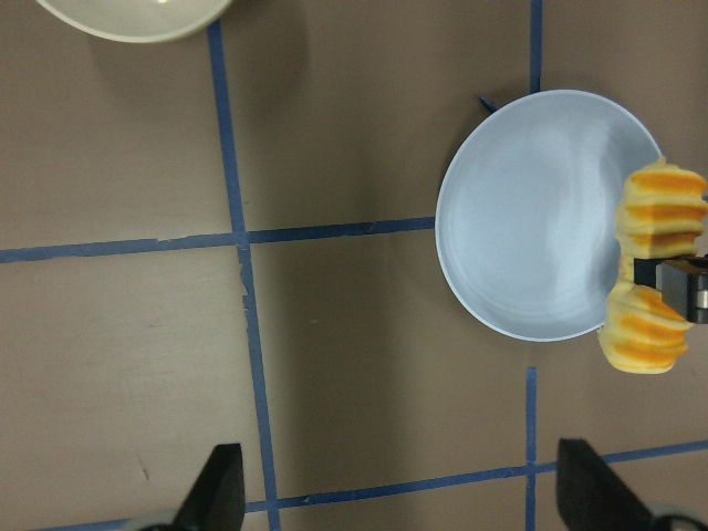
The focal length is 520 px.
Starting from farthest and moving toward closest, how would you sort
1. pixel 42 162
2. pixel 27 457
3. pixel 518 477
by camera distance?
1. pixel 518 477
2. pixel 27 457
3. pixel 42 162

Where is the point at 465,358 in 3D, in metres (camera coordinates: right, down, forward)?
(0.090, 0.083, 0.457)

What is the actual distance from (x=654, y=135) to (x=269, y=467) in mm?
432

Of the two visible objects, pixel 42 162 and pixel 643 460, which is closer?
pixel 42 162

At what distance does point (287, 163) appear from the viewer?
0.394 meters

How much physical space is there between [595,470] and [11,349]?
0.428 meters

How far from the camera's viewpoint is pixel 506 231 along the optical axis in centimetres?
43.0

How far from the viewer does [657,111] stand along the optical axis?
16.74 inches

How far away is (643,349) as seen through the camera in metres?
0.342

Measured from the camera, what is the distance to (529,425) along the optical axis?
0.481 m

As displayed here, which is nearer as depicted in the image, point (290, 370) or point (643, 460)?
point (290, 370)

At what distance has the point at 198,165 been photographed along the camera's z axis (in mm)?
385

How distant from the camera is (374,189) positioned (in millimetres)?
408

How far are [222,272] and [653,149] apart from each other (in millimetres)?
356

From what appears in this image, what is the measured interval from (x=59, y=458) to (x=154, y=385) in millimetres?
101

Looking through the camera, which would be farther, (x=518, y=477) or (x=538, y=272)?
(x=518, y=477)

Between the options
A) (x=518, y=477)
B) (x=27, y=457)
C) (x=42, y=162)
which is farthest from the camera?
(x=518, y=477)

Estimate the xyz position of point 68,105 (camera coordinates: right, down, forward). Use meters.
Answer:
(-0.207, -0.111, 0.362)

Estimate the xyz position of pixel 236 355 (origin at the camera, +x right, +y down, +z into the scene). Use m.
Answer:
(-0.104, 0.075, 0.424)

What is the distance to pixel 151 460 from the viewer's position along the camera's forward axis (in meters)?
0.435

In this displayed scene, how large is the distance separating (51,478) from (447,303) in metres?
0.361

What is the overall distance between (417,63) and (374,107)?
0.046m

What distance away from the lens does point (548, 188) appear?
425 mm
